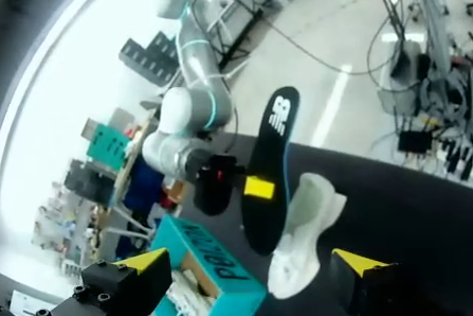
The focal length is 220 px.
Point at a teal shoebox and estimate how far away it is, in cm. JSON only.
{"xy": [195, 250], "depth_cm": 54.9}
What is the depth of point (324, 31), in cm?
205.2
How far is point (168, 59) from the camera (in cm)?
236.1
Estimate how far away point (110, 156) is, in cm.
231.2
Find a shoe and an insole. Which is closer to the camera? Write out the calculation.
Shoe: pixel (315, 208), depth: about 44.4 cm
Insole: pixel (266, 197), depth: about 32.9 cm
Comparison: 32.9 < 44.4
Answer: insole
